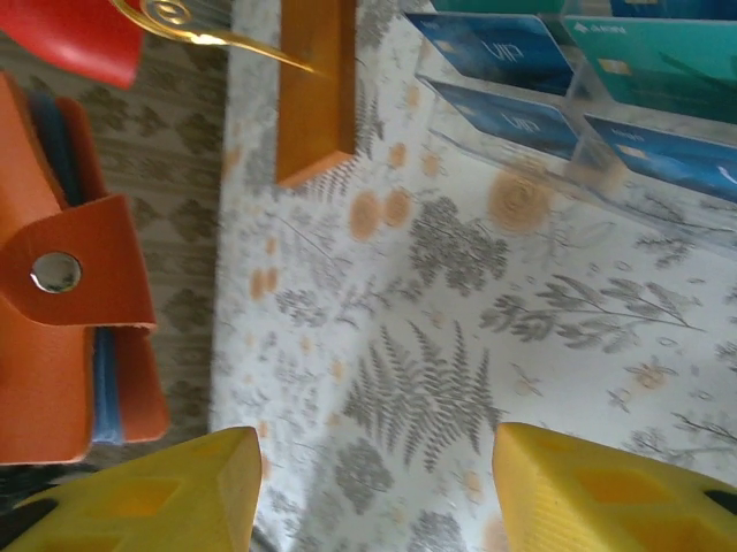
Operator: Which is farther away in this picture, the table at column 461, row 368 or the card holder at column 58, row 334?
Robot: The table.
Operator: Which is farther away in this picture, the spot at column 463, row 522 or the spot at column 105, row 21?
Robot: The spot at column 105, row 21.
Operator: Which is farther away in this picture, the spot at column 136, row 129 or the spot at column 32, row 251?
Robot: The spot at column 136, row 129.
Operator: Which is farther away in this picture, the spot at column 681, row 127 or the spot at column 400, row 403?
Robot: The spot at column 400, row 403.
